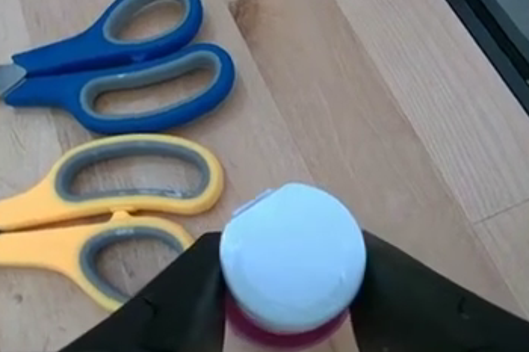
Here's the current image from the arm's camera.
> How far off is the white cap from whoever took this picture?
about 8.7 centimeters
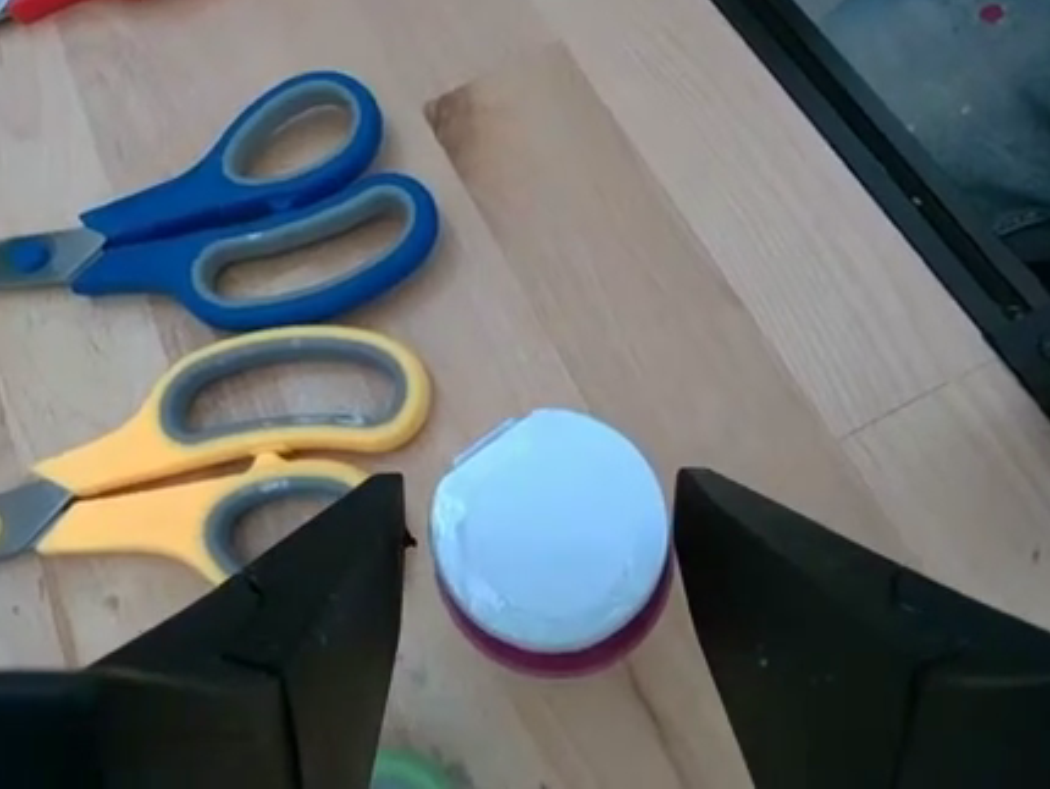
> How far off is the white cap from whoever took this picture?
about 8.8 centimeters
